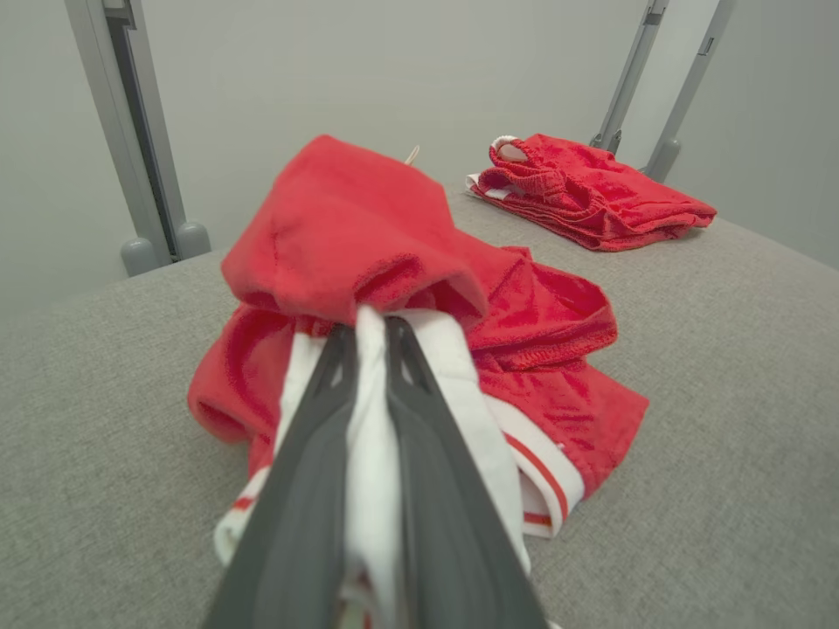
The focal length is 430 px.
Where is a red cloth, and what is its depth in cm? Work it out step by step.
Pixel: (584, 195)
Edges: (490, 149), (677, 237)
Size in pixels = √((677 − 490)² + (237 − 149)²) = 207 px
Physical size ≈ 17.4 cm
Distance from the camera = focal length × physical size ÷ size in pixels = 430 × 17.4 ÷ 207 = 36.1 cm
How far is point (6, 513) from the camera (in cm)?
14.8
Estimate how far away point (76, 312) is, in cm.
25.0
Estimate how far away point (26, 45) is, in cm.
36.2
